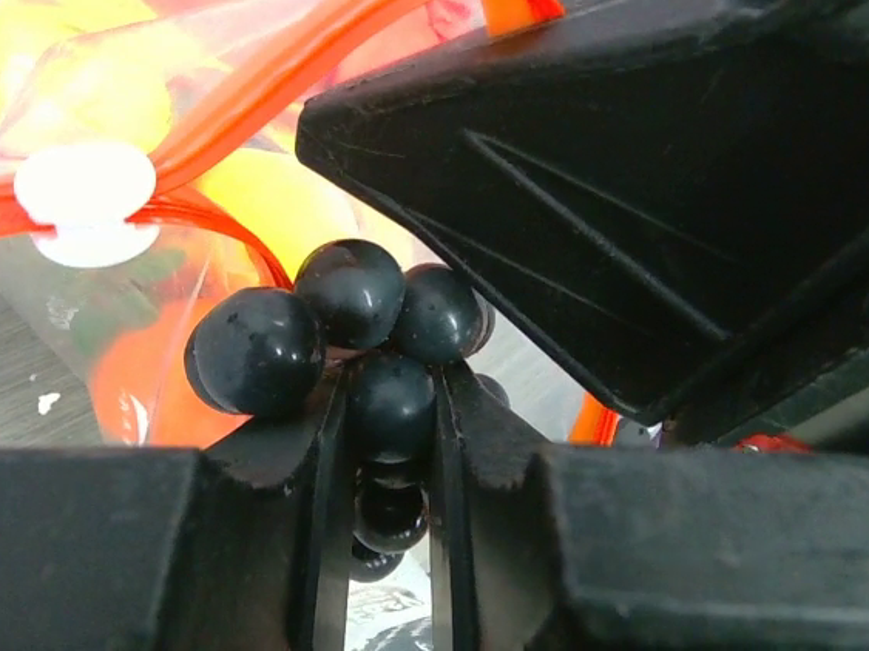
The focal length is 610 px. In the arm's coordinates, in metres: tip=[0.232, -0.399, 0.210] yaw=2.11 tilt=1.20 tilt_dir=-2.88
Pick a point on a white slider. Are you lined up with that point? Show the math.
White slider: at (85, 187)
Spot straight below the gripper: (388, 351)
Error right in the image ≈ -0.073 m
Error up in the image ≈ 0.019 m
Image right, in the arm's axes = (cos(yaw), sin(yaw)) = (cos(2.11), sin(2.11)) = (-0.513, 0.858)
Image up, in the arm's axes = (-sin(yaw), cos(yaw)) = (-0.858, -0.513)
Move = error right × image right + error up × image up = -0.073 × (-0.513, 0.858) + 0.019 × (-0.858, -0.513) = (0.021, -0.072) m
New position = tip + move = (0.232, -0.399) + (0.021, -0.072) = (0.253, -0.471) m
Length of the move = √(0.021² + (-0.072)²) = 0.075 m
Lined up (within 0.02 m)? 0.075 ≥ 0.02, so no
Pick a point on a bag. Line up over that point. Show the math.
Bag: at (113, 172)
Spot straight below the gripper: (388, 351)
Error right in the image ≈ -0.070 m
Error up in the image ≈ 0.022 m
Image right, in the arm's axes = (cos(yaw), sin(yaw)) = (cos(2.11), sin(2.11)) = (-0.513, 0.858)
Image up, in the arm's axes = (-sin(yaw), cos(yaw)) = (-0.858, -0.513)
Move = error right × image right + error up × image up = -0.070 × (-0.513, 0.858) + 0.022 × (-0.858, -0.513) = (0.017, -0.071) m
New position = tip + move = (0.232, -0.399) + (0.017, -0.071) = (0.249, -0.470) m
Length of the move = √(0.017² + (-0.071)²) = 0.073 m
Lined up already (within 0.02 m)? 0.073 ≥ 0.02, so no
